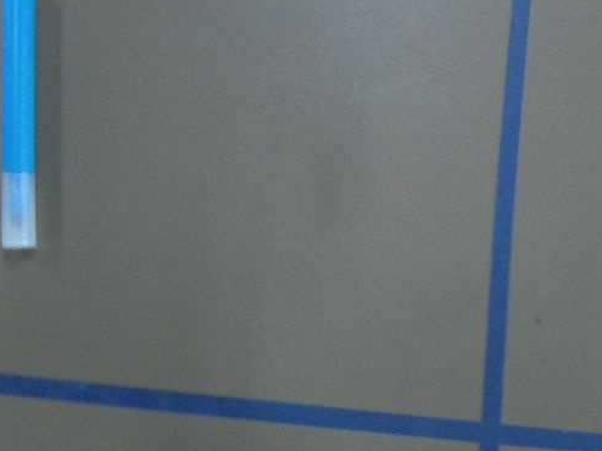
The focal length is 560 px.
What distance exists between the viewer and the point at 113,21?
0.842ft

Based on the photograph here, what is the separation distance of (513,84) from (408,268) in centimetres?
9.9

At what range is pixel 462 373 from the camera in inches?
9.98

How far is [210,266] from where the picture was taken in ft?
0.83

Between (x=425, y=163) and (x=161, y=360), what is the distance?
148 millimetres

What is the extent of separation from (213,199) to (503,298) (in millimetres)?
137

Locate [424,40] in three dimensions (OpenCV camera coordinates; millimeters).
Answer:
(58, -87, 263)

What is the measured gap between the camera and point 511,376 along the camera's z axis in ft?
0.83

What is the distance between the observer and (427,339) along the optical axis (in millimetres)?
254

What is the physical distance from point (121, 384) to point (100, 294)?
0.04 m

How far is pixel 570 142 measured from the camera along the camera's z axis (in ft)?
0.86

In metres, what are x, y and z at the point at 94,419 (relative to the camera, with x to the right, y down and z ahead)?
(-0.090, 0.085, 0.245)

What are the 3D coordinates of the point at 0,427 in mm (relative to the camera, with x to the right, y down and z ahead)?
(-130, 88, 242)

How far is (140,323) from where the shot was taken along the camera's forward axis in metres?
0.25

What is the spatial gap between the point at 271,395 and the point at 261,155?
0.11 m

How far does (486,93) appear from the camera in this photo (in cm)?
26.2

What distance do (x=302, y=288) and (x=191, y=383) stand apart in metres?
0.06

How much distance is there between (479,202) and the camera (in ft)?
0.85
